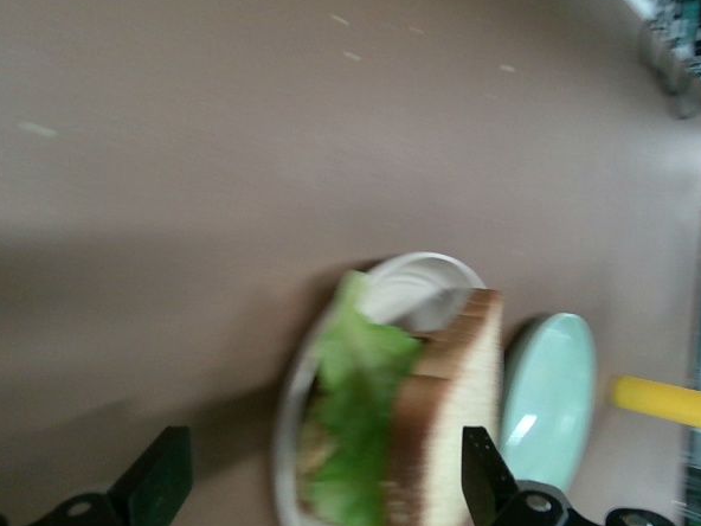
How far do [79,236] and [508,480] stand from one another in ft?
0.54

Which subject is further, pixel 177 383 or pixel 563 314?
pixel 563 314

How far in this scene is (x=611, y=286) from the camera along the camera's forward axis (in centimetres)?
59.9

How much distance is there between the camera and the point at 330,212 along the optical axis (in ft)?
0.83

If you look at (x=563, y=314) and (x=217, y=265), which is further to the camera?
(x=563, y=314)

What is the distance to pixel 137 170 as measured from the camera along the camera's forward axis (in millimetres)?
183

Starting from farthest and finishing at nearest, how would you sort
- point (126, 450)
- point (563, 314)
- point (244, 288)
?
point (563, 314) → point (244, 288) → point (126, 450)

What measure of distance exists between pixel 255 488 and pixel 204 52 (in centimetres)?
21.0

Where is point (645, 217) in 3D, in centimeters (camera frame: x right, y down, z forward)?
(44.9, -6.9, 68.6)

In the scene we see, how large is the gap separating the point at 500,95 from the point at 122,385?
335 mm

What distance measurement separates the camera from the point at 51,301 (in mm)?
166

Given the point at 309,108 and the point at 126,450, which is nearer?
the point at 126,450

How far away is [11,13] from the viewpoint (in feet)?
0.50

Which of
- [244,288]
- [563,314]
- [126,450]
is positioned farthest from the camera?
[563,314]

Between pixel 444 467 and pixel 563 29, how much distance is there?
1.398 ft

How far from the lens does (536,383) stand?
17.49 inches

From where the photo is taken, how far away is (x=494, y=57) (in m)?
0.36

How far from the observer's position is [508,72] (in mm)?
375

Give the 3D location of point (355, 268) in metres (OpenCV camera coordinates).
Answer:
(0.003, 0.003, 0.270)

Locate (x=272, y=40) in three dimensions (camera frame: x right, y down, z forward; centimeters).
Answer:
(-3.7, -10.7, 22.0)

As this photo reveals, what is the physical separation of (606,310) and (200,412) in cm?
55.5

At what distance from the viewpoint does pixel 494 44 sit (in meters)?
0.36

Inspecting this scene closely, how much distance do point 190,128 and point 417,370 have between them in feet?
0.49
